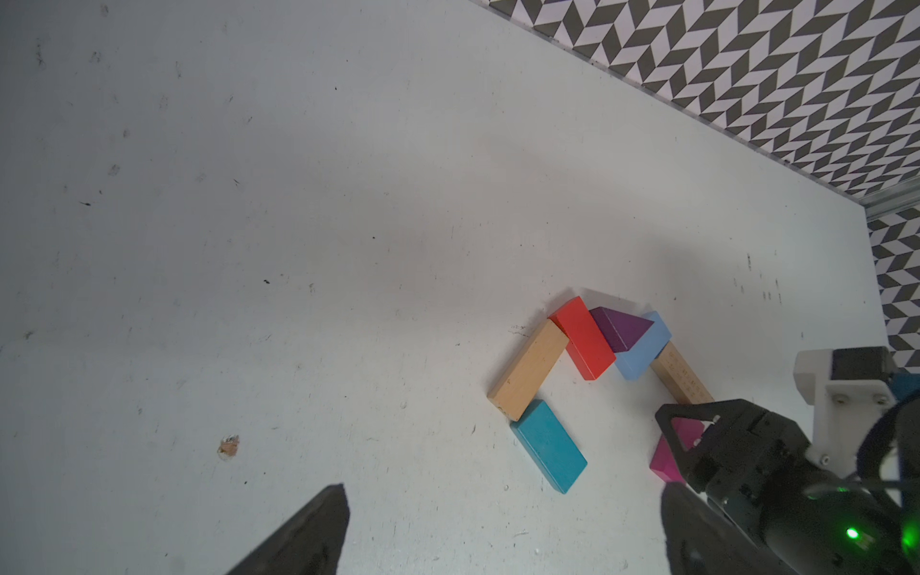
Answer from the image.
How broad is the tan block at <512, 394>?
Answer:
around 27 millimetres
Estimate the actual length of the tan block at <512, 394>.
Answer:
around 76 millimetres
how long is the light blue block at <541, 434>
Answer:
around 61 millimetres
